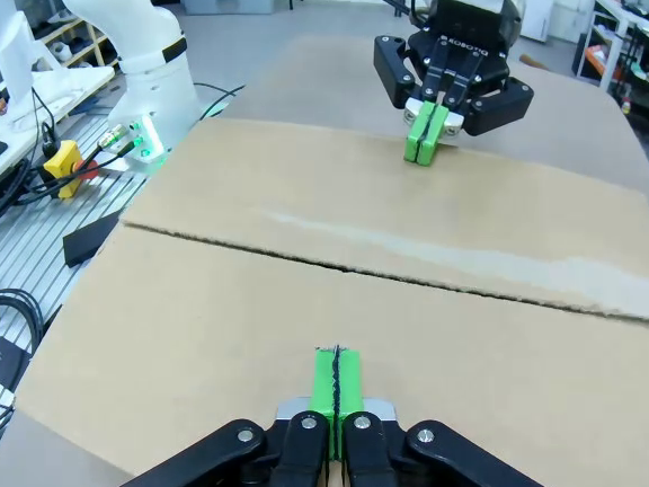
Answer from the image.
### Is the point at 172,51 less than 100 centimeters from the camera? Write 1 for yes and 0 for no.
1

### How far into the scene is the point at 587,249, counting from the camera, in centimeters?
Close to 20.5 centimeters.

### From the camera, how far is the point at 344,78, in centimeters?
Estimated at 55.9 centimeters.

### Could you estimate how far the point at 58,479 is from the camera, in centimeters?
21.3 centimeters.

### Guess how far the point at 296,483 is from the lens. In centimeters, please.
Approximately 7.6 centimeters.

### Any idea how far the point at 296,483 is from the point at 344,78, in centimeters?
~56.4 centimeters

